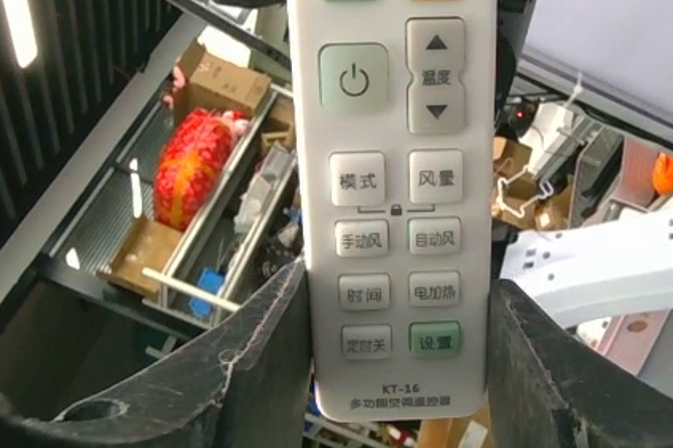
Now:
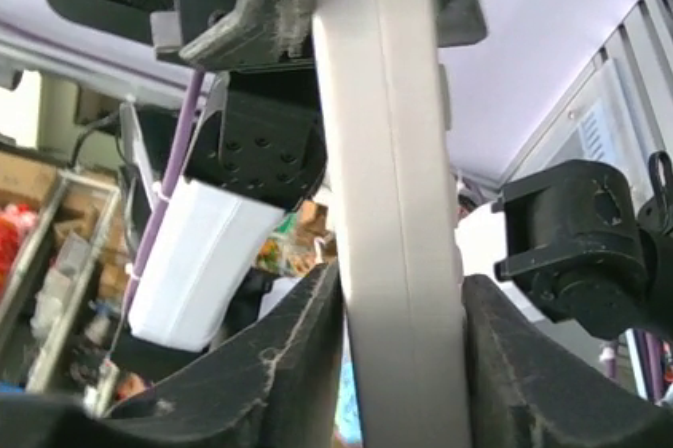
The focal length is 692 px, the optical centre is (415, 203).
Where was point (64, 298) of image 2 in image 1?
[264, 201]
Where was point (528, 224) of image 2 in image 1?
out of view
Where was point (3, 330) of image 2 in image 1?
[210, 222]
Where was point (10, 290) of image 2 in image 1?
[220, 187]
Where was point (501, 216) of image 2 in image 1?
out of view
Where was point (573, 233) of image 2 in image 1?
out of view
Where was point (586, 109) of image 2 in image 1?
out of view
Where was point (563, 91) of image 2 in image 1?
out of view
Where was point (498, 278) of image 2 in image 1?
out of view
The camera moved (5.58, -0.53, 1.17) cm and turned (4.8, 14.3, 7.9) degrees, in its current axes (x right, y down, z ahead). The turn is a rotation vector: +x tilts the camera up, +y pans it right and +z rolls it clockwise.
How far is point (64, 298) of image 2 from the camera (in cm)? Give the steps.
Match in image 1: (264, 201)
Lens distortion: small
Corrected for the turn = (264, 201) rotated by (-4.8, -14.3, -7.9) degrees = (73, 297)
Parallax in x = 73 - 64 = 9 px, too small to triangulate
Estimated depth ≈ 361.7 cm
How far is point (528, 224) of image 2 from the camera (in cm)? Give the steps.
Match in image 1: out of view, so can't triangulate
Estimated depth ≈ 39.6 cm
